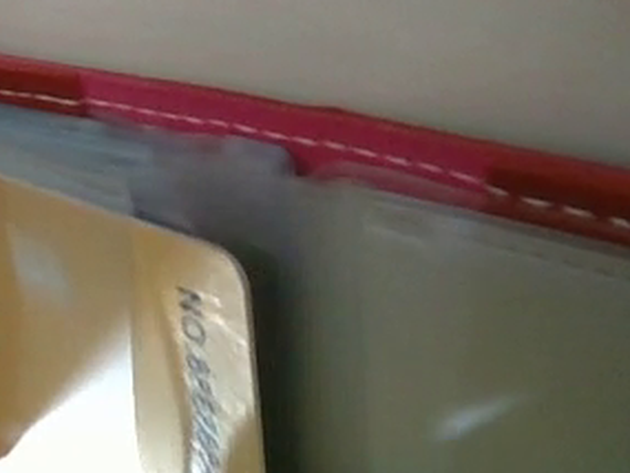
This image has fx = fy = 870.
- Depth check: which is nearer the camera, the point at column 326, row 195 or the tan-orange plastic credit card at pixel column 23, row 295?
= point at column 326, row 195
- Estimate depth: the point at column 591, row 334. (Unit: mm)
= 68
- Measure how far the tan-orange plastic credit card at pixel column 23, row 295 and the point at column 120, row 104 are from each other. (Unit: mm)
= 27
